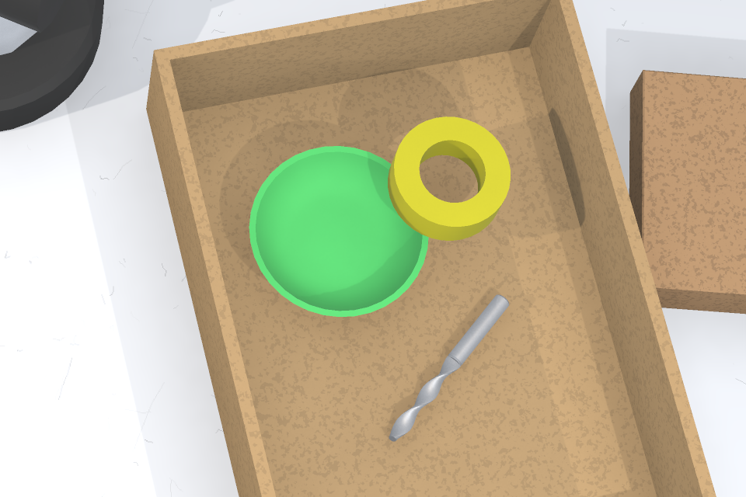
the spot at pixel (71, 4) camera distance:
132 cm
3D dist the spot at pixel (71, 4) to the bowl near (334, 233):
17 cm
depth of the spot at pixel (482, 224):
131 cm
